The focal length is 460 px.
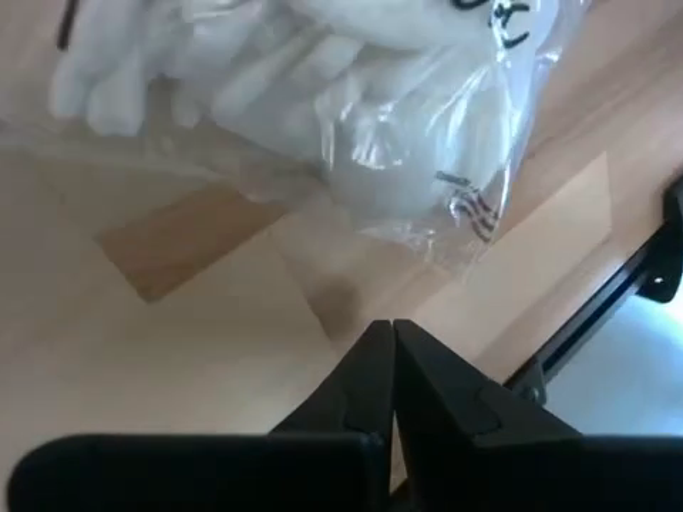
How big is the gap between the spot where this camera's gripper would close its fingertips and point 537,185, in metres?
0.066

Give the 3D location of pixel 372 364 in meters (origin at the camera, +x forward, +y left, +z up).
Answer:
(0.079, -0.005, -0.019)

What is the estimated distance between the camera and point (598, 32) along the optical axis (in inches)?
5.06

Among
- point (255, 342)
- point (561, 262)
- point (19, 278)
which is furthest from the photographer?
point (561, 262)

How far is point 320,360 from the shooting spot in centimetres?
10.8

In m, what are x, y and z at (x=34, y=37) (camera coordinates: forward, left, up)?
(0.064, 0.042, 0.030)

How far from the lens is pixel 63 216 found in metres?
0.071

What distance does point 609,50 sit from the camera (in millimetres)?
134

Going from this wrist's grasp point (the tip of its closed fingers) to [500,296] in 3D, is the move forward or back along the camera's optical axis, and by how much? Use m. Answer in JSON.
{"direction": "forward", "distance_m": 0.033}

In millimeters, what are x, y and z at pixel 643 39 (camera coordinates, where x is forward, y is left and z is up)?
(142, -95, 68)

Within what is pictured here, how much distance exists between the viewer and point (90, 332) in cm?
7.9

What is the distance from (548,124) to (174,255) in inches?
4.20

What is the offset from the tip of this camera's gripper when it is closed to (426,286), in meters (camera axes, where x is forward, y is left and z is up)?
(0.011, -0.009, 0.012)

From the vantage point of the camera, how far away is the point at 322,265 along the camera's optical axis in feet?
0.324

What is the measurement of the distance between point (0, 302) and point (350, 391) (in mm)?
55

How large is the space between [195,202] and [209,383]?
0.125 feet

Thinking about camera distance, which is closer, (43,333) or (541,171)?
(43,333)

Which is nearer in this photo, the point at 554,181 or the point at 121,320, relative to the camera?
the point at 121,320

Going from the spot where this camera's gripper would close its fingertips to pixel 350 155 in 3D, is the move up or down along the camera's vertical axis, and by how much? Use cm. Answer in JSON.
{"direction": "up", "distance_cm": 3.8}

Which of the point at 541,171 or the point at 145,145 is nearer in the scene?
the point at 145,145

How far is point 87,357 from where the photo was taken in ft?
0.264

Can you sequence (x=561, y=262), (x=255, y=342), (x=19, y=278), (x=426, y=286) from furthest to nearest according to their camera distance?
1. (x=561, y=262)
2. (x=426, y=286)
3. (x=255, y=342)
4. (x=19, y=278)

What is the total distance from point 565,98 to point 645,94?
0.045 metres

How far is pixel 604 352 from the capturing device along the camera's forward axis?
0.194 meters

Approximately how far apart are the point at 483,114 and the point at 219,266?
6.1cm

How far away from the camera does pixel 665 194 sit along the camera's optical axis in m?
0.180

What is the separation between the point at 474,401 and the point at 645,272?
16.8 cm
